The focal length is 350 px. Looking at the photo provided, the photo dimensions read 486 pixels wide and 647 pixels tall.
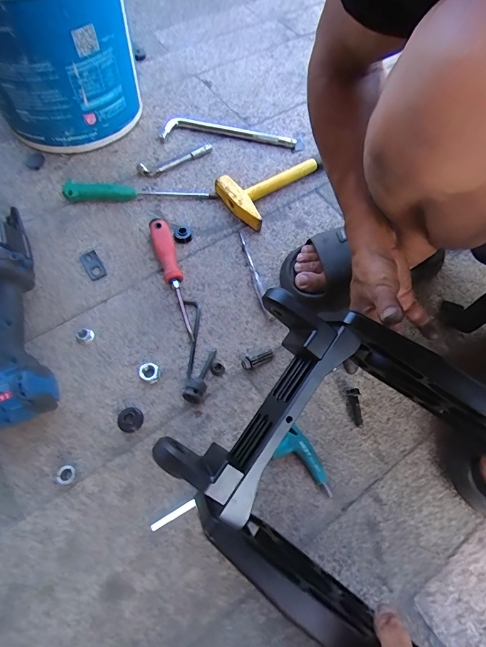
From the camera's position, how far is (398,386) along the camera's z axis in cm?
40.6

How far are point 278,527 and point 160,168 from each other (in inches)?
22.84

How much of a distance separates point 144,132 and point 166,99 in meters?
0.103

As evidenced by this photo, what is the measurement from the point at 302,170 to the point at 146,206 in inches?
10.99

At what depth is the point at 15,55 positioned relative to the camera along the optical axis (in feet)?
1.602

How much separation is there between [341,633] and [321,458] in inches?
6.82

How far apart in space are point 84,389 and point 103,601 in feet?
0.749

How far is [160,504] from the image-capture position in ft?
1.316

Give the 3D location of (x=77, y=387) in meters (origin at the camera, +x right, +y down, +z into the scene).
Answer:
(-0.213, 0.082, 0.454)

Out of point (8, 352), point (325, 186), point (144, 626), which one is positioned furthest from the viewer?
point (325, 186)

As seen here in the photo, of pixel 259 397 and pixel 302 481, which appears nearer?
pixel 302 481

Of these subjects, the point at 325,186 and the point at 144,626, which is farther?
the point at 325,186

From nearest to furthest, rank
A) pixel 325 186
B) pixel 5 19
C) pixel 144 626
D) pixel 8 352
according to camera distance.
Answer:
pixel 144 626 → pixel 8 352 → pixel 5 19 → pixel 325 186

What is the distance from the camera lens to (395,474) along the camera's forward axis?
16.75 inches

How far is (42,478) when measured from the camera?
0.405 metres

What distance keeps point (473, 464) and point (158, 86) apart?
0.848m

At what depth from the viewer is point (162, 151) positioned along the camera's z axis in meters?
0.649

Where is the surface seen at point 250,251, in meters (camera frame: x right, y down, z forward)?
(0.012, -0.114, 0.557)

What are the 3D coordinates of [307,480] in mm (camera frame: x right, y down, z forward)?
(76, 186, 419)

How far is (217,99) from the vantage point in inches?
28.14

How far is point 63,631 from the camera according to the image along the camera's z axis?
0.348 m

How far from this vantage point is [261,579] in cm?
29.4
